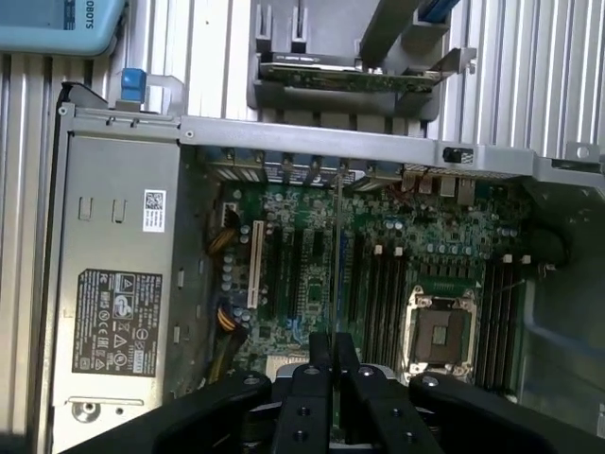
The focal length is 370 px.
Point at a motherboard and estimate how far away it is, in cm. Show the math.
Position in the image: (391, 265)
Edge pixels: (220, 277), (519, 277)
Size in pixels = 519 − 220 = 299 px
True size ≈ 31.2 cm
Depth = focal length × true size / size in pixels = 370 × 31.2 / 299 = 38.6 cm
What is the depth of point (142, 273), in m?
0.226
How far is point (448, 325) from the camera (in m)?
0.390
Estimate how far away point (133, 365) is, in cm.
22.8
